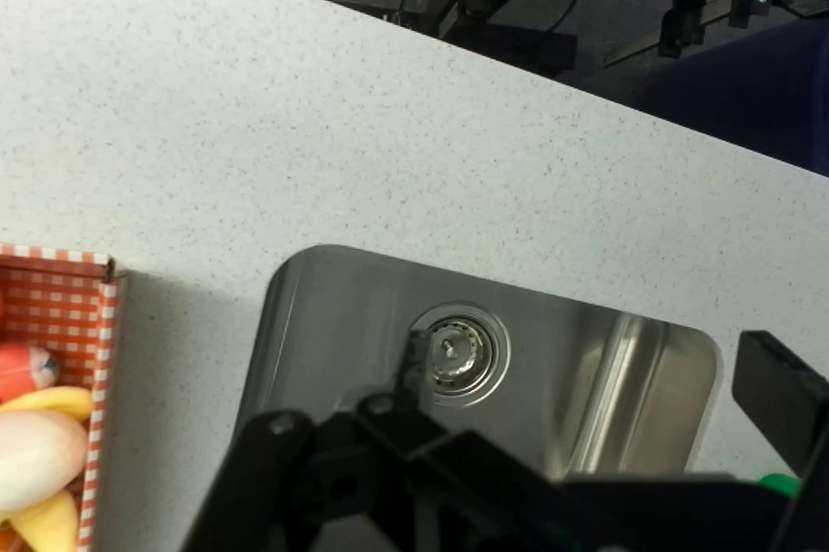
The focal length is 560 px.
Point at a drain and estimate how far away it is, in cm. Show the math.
Pixel: (468, 334)
Edge pixels: (452, 304), (480, 399)
Size in the image = sqrt((480 - 452)**2 + (399 - 304)**2) = 99 px
Actual size ~ 11.3 cm
Depth = focal length * actual size / size in the image = 560 * 11.3 / 99 = 63.9 cm
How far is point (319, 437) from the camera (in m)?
0.112
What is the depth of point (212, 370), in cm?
38.9
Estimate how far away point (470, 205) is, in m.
0.413
